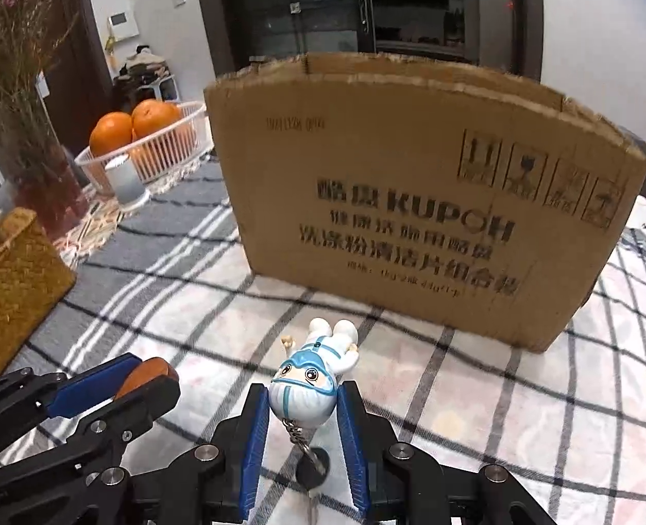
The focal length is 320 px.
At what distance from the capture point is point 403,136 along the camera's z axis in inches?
5.21

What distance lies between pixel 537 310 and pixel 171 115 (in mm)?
504

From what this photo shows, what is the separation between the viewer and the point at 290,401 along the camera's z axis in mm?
101

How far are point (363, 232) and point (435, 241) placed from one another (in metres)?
0.040

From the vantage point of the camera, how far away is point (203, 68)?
1455mm

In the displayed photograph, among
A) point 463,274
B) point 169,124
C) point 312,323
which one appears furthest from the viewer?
point 169,124

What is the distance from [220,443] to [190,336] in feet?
0.490

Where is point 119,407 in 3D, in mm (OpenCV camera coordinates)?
(-81, 55, 98)

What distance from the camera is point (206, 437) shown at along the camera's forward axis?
0.154 meters

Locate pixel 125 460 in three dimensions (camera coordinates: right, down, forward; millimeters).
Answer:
(-122, 118, 140)

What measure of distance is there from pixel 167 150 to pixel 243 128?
345 mm

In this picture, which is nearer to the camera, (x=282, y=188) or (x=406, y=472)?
(x=406, y=472)

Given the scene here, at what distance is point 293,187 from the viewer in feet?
0.583

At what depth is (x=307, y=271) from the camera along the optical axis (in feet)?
0.730

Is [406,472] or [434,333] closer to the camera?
[406,472]

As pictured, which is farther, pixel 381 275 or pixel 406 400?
pixel 381 275

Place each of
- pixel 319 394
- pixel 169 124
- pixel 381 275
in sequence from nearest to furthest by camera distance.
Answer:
pixel 319 394 < pixel 381 275 < pixel 169 124

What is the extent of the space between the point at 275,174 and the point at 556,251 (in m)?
0.157

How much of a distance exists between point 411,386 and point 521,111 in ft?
0.514

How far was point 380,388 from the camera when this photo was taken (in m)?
0.174

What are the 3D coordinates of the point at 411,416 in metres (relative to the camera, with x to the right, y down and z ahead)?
(0.051, 0.084, 0.159)

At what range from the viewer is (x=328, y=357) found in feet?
0.386

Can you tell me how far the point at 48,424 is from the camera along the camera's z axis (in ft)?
0.495
